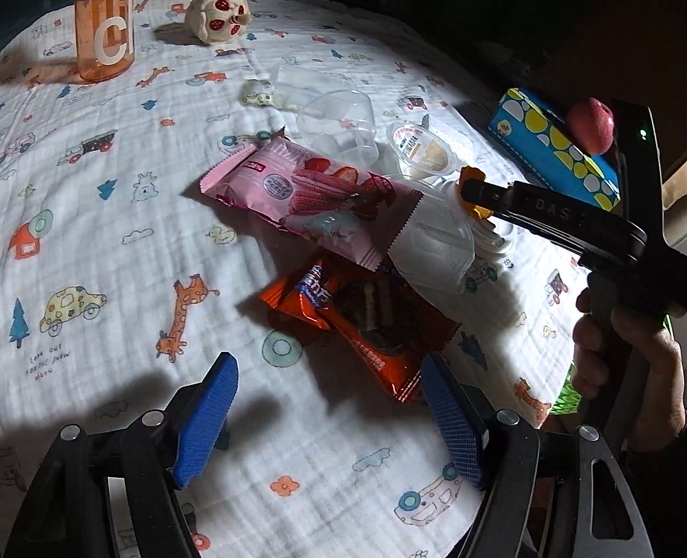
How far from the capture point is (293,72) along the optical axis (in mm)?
310

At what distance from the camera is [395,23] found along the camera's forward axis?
56.6cm

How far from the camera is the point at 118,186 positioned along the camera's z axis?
172 mm

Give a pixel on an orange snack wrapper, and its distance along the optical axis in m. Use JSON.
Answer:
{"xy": [368, 322], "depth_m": 0.160}

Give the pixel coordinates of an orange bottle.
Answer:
(106, 20)

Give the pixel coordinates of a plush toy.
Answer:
[220, 15]

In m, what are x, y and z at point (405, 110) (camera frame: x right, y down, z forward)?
(0.080, -0.210, 0.343)

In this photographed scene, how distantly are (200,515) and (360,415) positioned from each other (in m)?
0.103

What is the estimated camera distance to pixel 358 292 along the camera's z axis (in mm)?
168

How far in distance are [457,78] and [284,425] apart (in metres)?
0.650

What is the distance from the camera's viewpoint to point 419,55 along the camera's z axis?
509mm

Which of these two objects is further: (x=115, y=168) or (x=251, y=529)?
(x=115, y=168)

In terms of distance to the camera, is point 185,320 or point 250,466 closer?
point 250,466

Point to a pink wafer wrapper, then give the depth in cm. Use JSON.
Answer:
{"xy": [308, 191], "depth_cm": 19.4}

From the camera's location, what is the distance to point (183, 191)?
0.189 metres

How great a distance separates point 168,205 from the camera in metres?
0.180

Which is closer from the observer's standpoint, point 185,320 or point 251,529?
point 251,529

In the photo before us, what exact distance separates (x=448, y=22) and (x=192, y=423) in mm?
912

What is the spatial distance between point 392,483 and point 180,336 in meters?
0.141

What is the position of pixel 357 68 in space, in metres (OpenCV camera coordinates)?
(0.024, -0.298, 0.368)

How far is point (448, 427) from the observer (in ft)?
0.287
